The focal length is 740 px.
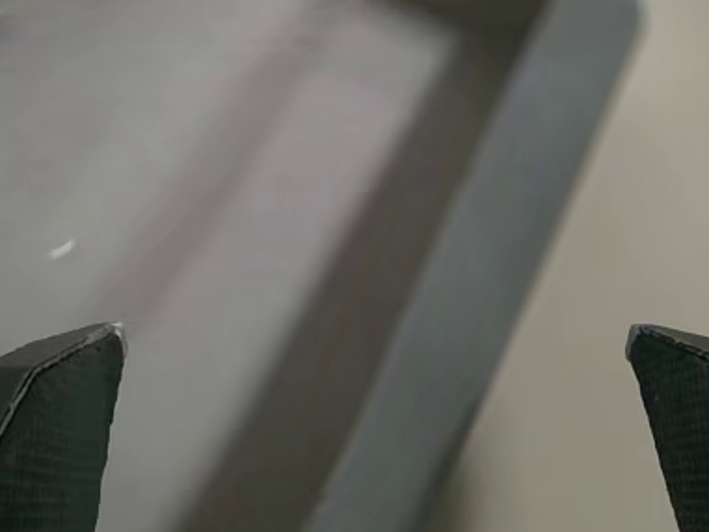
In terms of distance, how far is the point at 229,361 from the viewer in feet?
0.446

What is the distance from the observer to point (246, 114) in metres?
0.163

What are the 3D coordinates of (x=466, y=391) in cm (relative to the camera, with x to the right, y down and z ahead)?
(1.6, 1.8, 10.6)

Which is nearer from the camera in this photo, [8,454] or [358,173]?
[8,454]

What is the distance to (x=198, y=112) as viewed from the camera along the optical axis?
0.533 ft

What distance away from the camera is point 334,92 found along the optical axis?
166mm

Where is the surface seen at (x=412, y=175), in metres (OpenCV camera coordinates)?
(0.012, -0.019, 0.155)

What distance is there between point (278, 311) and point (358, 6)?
80 mm

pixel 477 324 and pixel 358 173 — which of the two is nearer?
pixel 477 324

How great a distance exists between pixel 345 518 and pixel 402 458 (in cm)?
1.2

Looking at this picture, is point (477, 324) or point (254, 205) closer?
point (477, 324)

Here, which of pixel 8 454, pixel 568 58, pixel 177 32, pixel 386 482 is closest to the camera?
pixel 8 454

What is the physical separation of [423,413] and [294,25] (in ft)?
0.356

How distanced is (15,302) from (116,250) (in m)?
0.022

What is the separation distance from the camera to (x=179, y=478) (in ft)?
0.408

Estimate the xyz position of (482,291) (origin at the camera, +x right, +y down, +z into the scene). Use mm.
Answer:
(19, 4, 110)

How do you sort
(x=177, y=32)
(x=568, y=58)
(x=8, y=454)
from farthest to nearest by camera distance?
(x=177, y=32), (x=568, y=58), (x=8, y=454)

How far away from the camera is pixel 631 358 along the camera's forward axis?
0.327 ft

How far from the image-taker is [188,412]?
131 mm

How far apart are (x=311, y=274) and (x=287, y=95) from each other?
4.5cm

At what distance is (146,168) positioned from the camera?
0.156 metres

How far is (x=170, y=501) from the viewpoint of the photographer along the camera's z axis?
0.402 ft
